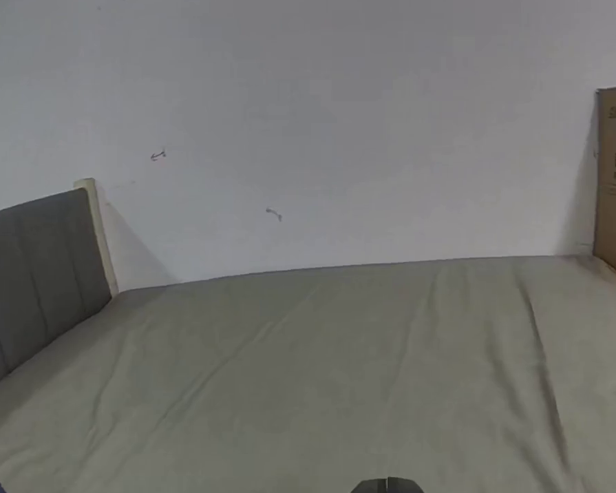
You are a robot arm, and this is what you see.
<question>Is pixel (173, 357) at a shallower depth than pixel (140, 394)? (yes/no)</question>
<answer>no</answer>
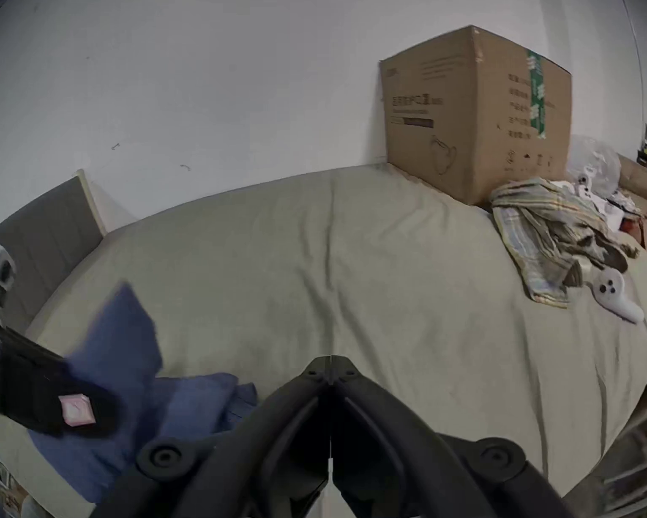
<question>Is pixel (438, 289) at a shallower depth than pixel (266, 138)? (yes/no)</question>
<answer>yes</answer>
